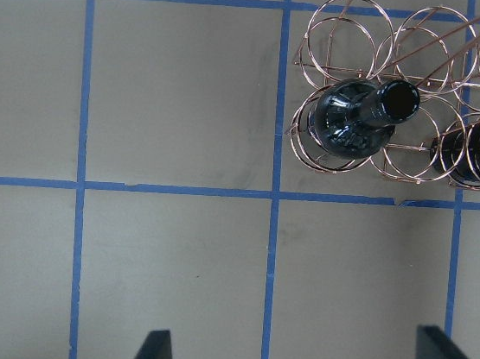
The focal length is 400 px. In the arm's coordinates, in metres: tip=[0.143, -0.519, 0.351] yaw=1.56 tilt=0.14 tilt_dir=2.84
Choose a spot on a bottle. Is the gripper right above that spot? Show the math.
Bottle: pixel (352, 119)
Going straight down, the gripper lands at: (261, 240)
Error right in the picture ~ 0.069 m
Error up in the picture ~ 0.115 m
Picture right, in the arm's axes = (cos(yaw), sin(yaw)) = (cos(1.56), sin(1.56)) = (0.011, 1.000)
Picture up, in the arm's axes = (-sin(yaw), cos(yaw)) = (-1.000, 0.011)
Move = error right * picture right + error up * picture up = 0.069 * (0.011, 1.000) + 0.115 * (-1.000, 0.011) = (-0.114, 0.070) m
New position = tip + move = (0.143, -0.519) + (-0.114, 0.070) = (0.029, -0.449) m
Length of the move = sqrt((-0.114)**2 + 0.070**2) = 0.134 m
Lined up (within 0.02 m)? 0.134 >= 0.02, so no
